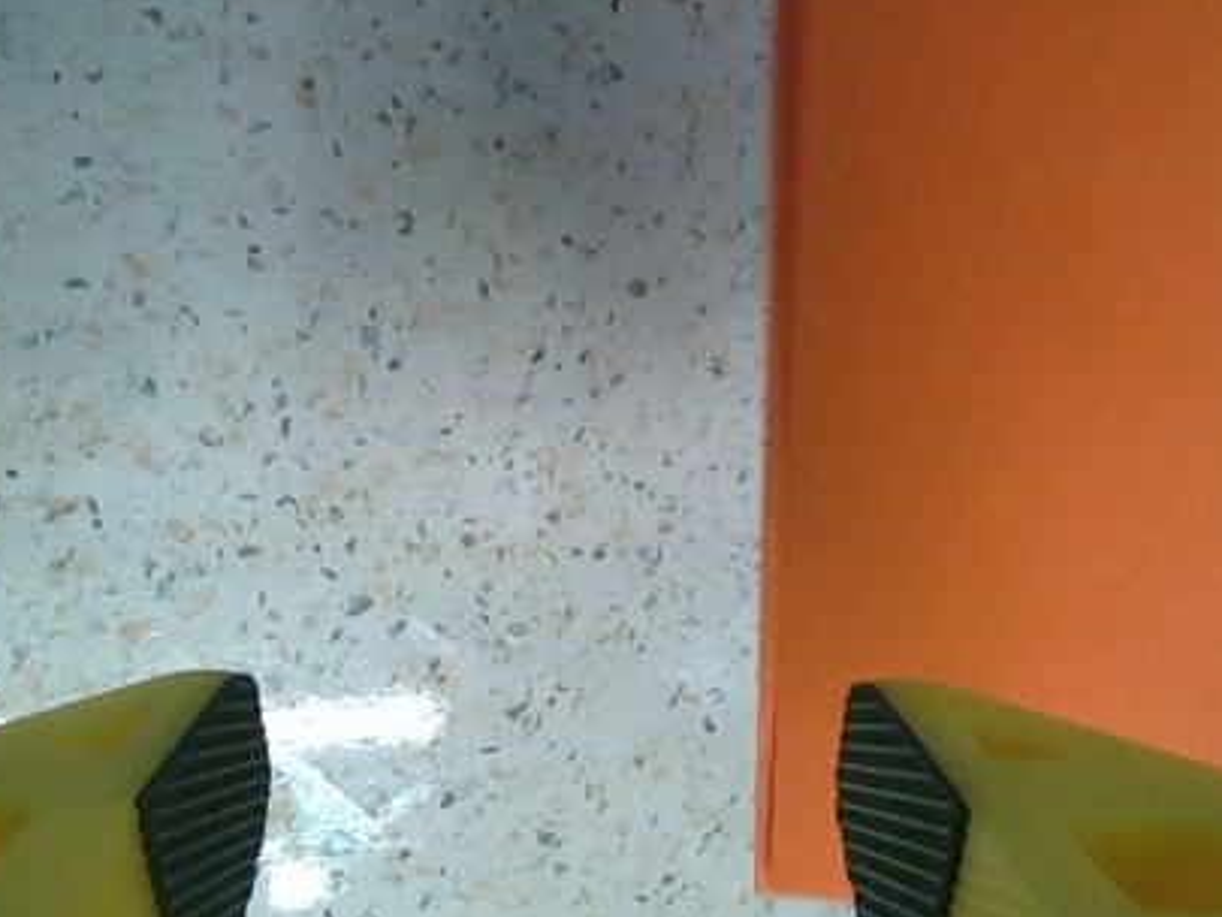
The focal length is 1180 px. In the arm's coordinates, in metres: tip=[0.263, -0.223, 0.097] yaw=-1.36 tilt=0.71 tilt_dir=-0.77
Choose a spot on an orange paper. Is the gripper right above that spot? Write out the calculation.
Orange paper: pixel (1136, 194)
Going straight down, the gripper lands at: (195, 489)
Offset right in the picture ≈ 0.062 m
Offset up in the picture ≈ 0.043 m
Picture right, in the arm's axes = (cos(yaw), sin(yaw)) = (cos(-1.36), sin(-1.36)) = (0.209, -0.978)
Picture up, in the arm's axes = (-sin(yaw), cos(yaw)) = (0.978, 0.209)
Move = offset right * picture right + offset up * picture up = 0.062 * (0.209, -0.978) + 0.043 * (0.978, 0.209) = (0.055, -0.052) m
New position = tip + move = (0.263, -0.223) + (0.055, -0.052) = (0.318, -0.275) m
Length of the move = sqrt(0.055^2 + (-0.052)^2) = 0.076 m
Lined up (within 0.02 m)? 0.076 >= 0.02, so no
